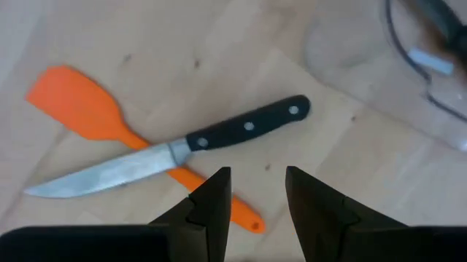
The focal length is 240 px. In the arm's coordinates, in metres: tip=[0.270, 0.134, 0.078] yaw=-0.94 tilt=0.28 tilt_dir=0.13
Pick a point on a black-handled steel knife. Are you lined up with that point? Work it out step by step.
Black-handled steel knife: pixel (248, 127)
Spot straight below the gripper: (234, 146)
Gap right in the picture ≈ 0.009 m
Gap up in the picture ≈ 0.017 m
Picture right, in the arm's axes = (cos(yaw), sin(yaw)) = (cos(-0.94), sin(-0.94)) = (0.590, -0.808)
Picture up, in the arm's axes = (-sin(yaw), cos(yaw)) = (0.808, 0.590)
Move = gap right · picture right + gap up · picture up = 0.009 · (0.590, -0.808) + 0.017 · (0.808, 0.590) = (0.019, 0.003) m
New position = tip + move = (0.270, 0.134) + (0.019, 0.003) = (0.289, 0.137) m
Distance to move = √(0.019² + 0.003²) = 0.019 m
Lined up (within 0.02 m)? 0.019 < 0.02, so yes
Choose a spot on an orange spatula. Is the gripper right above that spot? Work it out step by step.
Orange spatula: pixel (80, 109)
Spot straight below the gripper: (234, 146)
Gap right in the picture ≈ -0.113 m
Gap up in the picture ≈ 0.030 m
Picture right, in the arm's axes = (cos(yaw), sin(yaw)) = (cos(-0.94), sin(-0.94)) = (0.590, -0.808)
Picture up, in the arm's axes = (-sin(yaw), cos(yaw)) = (0.808, 0.590)
Move = gap right · picture right + gap up · picture up = -0.113 · (0.590, -0.808) + 0.030 · (0.808, 0.590) = (-0.042, 0.109) m
New position = tip + move = (0.270, 0.134) + (-0.042, 0.109) = (0.228, 0.243) m
Distance to move = √((-0.042)² + 0.109²) = 0.117 m
Lined up (within 0.02 m)? 0.117 ≥ 0.02, so no
